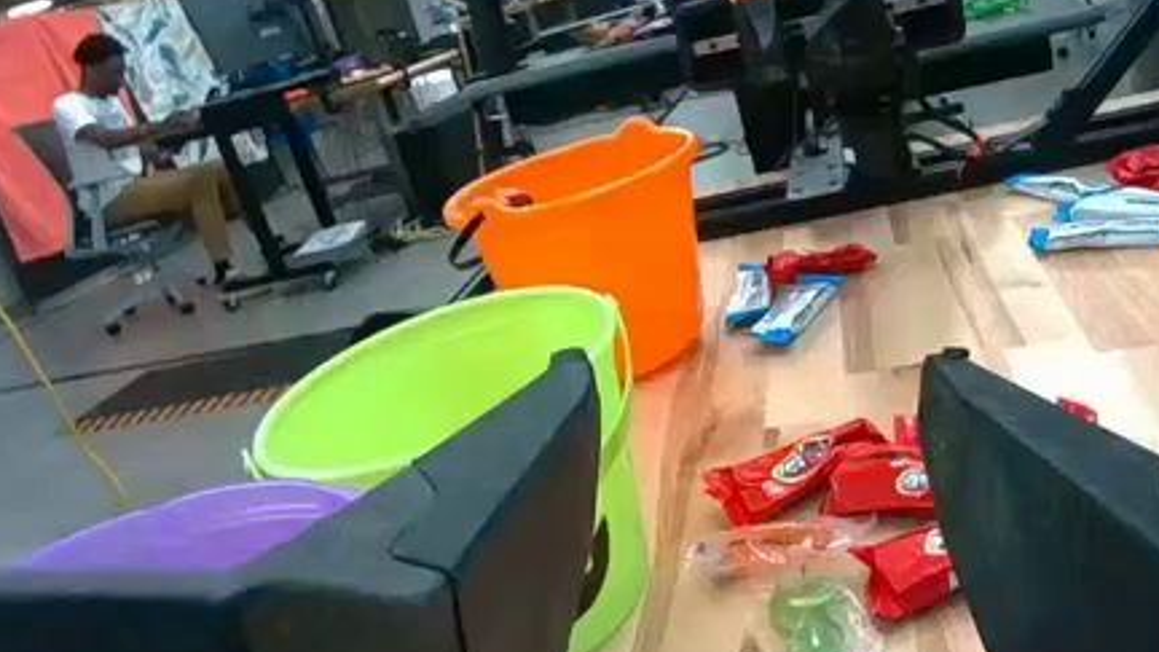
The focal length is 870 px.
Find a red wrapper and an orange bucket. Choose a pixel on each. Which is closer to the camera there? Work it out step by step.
Red wrapper: pixel (910, 578), depth: about 31.5 cm
Orange bucket: pixel (578, 215), depth: about 48.4 cm
Comparison: 31.5 < 48.4
Closer: red wrapper
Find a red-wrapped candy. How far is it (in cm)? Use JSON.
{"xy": [875, 476], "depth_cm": 37.1}
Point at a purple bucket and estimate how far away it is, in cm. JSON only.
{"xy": [226, 524], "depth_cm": 24.9}
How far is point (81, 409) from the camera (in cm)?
350.4
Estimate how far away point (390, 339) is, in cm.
41.0
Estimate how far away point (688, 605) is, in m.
0.354
